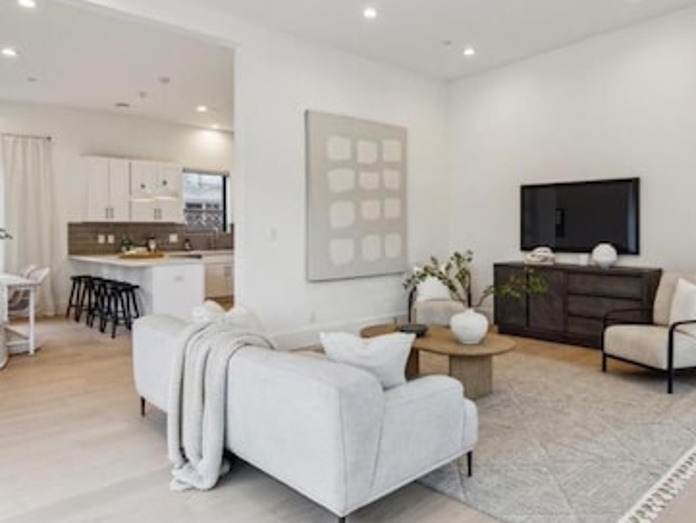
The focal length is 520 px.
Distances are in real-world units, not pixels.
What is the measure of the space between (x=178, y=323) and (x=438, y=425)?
1900 millimetres

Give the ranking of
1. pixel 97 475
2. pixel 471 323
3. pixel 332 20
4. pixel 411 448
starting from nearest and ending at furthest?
pixel 411 448, pixel 97 475, pixel 471 323, pixel 332 20

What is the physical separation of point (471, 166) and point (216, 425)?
524 centimetres

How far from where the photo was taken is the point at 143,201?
9040mm

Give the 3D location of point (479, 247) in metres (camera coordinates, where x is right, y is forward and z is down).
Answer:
(1.82, 6.82, -0.19)

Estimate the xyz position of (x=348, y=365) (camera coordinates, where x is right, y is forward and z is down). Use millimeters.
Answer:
(18, 2322, 453)

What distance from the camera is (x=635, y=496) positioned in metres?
2.35

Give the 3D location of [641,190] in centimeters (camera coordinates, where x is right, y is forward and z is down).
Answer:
(313, 508, -76)

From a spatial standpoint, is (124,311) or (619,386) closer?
(619,386)

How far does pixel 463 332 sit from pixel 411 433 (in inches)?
63.2

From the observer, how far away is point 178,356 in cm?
294

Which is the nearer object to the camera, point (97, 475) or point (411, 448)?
point (411, 448)

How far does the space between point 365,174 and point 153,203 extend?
15.1 ft

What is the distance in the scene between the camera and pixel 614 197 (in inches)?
206

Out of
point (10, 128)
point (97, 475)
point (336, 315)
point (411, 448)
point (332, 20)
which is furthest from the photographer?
point (10, 128)

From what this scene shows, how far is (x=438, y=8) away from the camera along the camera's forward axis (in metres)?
4.76

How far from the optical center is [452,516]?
234cm

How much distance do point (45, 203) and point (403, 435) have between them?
25.4 feet

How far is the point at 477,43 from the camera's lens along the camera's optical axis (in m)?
5.63

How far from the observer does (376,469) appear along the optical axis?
2192 mm

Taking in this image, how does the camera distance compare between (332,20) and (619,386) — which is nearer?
(619,386)

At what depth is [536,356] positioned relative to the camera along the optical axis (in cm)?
495

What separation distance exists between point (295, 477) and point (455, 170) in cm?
557
